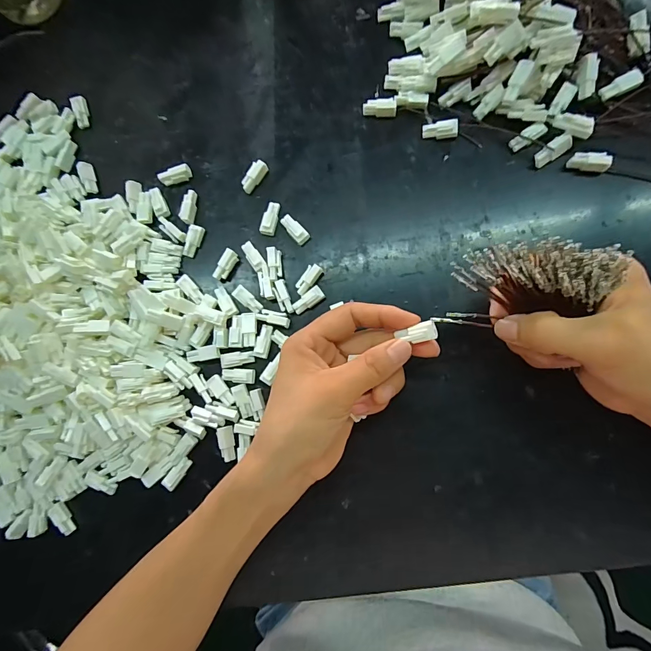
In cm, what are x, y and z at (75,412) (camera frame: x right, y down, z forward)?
(-18.9, 6.6, 27.7)

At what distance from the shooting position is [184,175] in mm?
305

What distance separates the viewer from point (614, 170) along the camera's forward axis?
0.899ft

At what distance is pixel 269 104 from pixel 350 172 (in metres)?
0.09

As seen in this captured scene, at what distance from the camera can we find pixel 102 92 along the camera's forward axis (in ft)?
1.11

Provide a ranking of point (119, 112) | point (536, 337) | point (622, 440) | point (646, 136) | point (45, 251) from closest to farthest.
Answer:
point (536, 337)
point (622, 440)
point (646, 136)
point (45, 251)
point (119, 112)

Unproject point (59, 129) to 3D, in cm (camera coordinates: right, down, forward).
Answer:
(-22.8, -16.7, 32.2)

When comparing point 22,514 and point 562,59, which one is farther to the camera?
point 22,514

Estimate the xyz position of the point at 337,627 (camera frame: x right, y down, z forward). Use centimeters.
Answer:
(1.0, 24.3, 29.0)

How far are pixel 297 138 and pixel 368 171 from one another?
64mm

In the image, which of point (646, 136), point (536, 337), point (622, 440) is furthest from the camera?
point (646, 136)

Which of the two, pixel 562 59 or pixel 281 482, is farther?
pixel 562 59

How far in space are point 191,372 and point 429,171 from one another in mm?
235

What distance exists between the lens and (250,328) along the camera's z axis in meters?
0.28

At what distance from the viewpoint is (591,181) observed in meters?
0.27

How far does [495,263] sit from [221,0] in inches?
13.19

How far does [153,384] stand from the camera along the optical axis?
0.28 meters

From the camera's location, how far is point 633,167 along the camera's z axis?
0.27 meters

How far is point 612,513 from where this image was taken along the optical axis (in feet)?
0.81

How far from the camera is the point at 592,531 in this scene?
246mm

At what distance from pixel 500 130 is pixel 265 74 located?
192 millimetres

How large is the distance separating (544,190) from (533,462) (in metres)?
0.19

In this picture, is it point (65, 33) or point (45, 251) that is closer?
point (45, 251)
